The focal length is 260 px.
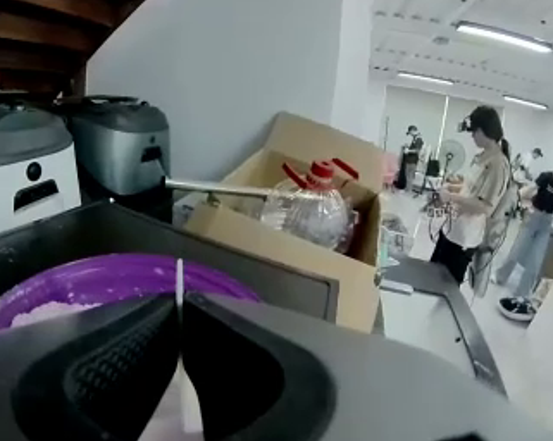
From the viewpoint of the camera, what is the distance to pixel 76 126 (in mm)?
844

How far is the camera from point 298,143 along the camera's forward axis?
123.3 cm

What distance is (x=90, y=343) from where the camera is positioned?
56mm

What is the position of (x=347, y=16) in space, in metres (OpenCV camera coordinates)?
(0.449, -1.022, 1.171)

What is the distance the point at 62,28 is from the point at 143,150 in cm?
106.5

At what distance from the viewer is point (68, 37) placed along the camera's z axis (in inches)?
39.32

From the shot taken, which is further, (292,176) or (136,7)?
(136,7)

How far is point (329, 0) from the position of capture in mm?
1069

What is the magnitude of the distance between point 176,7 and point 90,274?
161.4cm

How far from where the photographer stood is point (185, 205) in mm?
1077

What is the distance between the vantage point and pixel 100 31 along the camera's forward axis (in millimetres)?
1153

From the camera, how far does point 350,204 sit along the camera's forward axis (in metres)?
1.208

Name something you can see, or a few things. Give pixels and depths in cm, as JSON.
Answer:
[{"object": "tub", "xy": [74, 291], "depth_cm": 14.1}]

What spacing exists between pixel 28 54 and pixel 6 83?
0.872ft

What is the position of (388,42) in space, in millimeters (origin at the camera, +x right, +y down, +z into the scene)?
(2044, -2750, 3812)

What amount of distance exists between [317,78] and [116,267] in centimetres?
134.2

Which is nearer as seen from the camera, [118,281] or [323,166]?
[118,281]

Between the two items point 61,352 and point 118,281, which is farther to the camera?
point 118,281
